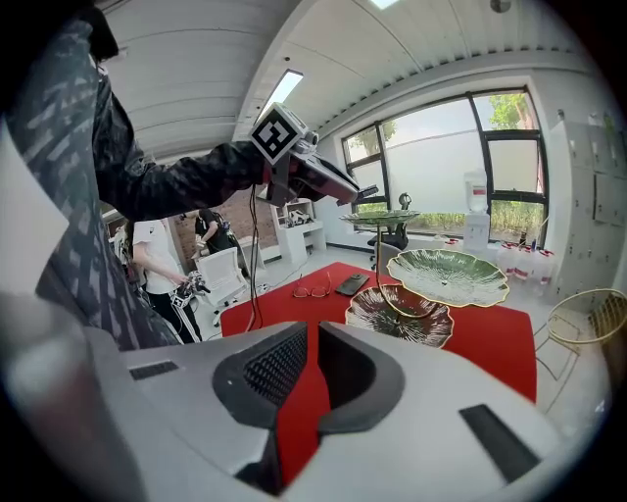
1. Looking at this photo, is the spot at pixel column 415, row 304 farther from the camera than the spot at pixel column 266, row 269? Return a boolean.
False
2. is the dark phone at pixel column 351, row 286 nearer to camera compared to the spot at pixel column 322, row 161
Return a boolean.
False
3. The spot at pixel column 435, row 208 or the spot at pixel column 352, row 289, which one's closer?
spot at pixel column 352, row 289
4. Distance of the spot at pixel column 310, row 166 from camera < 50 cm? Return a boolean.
True
